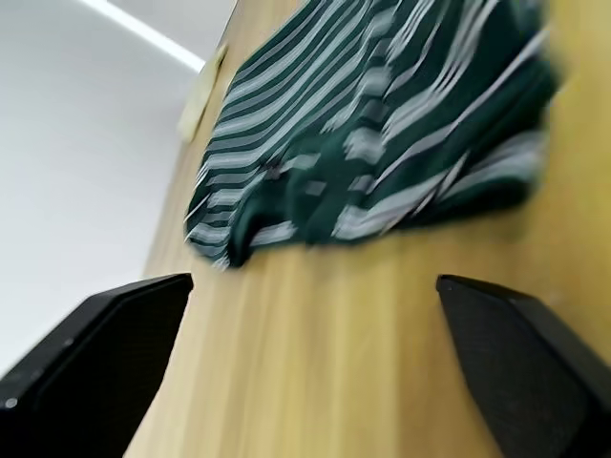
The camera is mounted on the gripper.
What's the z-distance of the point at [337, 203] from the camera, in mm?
Roughly 155 mm from the viewpoint.

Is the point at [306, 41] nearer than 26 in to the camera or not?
Yes.

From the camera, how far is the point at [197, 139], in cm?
Depth: 60.9 cm.

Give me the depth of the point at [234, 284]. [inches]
Maybe 9.7 in.

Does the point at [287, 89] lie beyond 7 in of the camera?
Yes.

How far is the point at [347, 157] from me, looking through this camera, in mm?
The point at [347, 157] sits about 154 mm away.

